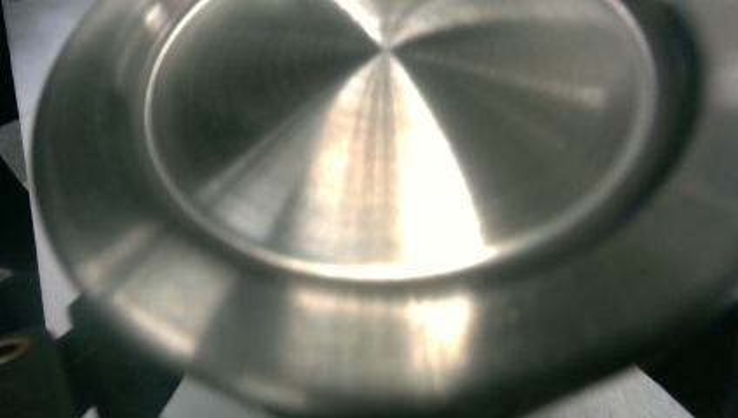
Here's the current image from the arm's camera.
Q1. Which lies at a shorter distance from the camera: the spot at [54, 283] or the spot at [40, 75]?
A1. spot at [54, 283]

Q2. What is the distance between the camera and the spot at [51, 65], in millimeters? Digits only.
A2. 228

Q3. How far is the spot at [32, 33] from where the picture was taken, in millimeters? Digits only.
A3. 248

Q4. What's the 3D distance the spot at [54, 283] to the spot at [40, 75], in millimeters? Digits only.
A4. 160

